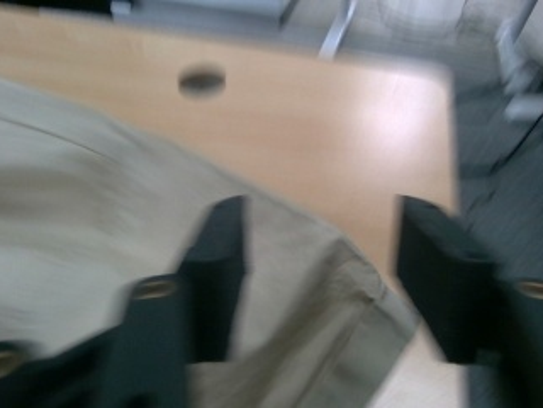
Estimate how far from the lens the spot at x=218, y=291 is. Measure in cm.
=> ~7.2 cm
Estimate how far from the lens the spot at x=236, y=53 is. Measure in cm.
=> ~40.3 cm
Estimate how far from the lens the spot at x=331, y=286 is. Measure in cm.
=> ~23.1 cm
